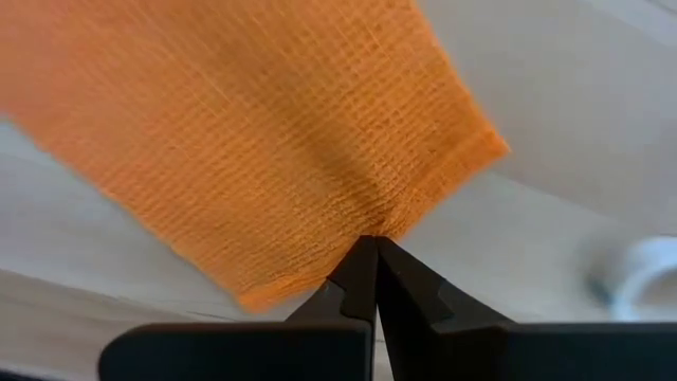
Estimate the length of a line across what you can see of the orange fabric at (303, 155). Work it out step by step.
Actual size ≈ 12.4 cm
Edges: (54, 155), (500, 155)
Apparent size = 500 - 54 = 446 px
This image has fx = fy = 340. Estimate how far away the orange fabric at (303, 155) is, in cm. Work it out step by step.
Depth = focal length * actual size / apparent size = 340 * 12.4 / 446 = 9.5 cm
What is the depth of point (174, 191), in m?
0.100
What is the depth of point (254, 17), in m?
0.082
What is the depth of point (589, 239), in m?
0.114
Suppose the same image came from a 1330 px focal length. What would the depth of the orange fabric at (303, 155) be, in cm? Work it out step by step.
Depth = focal length * actual size / apparent size = 1330 * 12.4 / 446 = 37.0 cm
